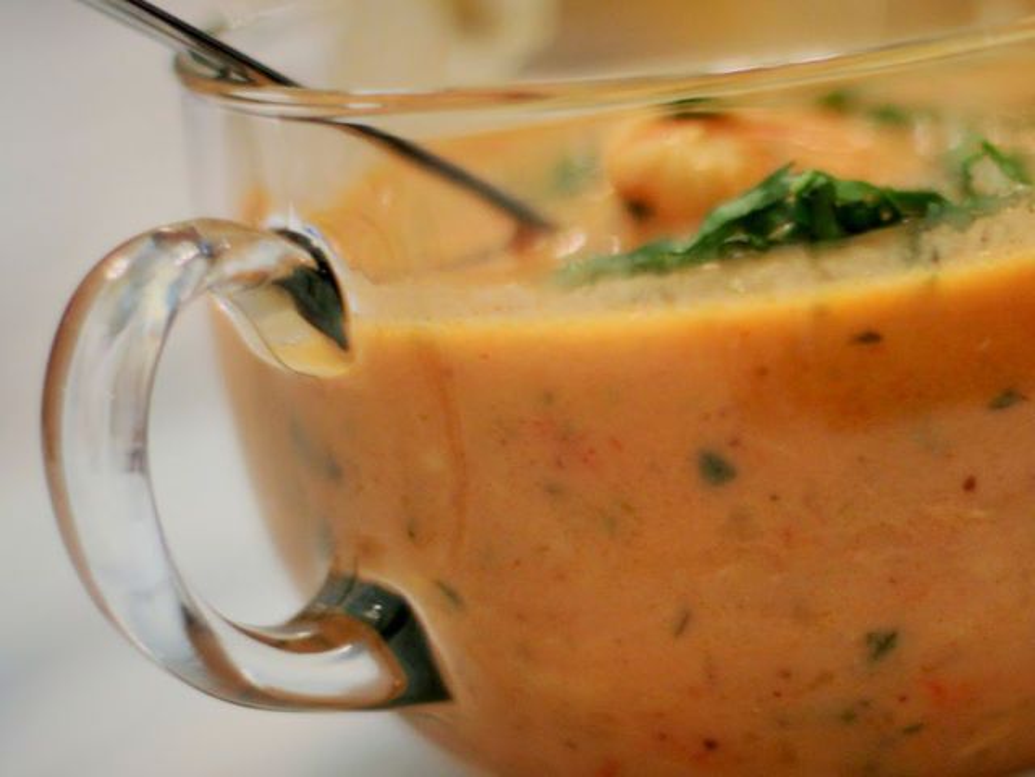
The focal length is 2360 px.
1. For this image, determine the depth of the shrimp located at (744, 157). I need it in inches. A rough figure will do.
10
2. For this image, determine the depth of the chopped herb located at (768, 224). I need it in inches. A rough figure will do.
10
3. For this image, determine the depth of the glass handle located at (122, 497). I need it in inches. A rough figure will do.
10
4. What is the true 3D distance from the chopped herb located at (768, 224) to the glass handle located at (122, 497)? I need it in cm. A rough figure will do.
7
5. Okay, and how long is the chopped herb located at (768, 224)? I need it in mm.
40
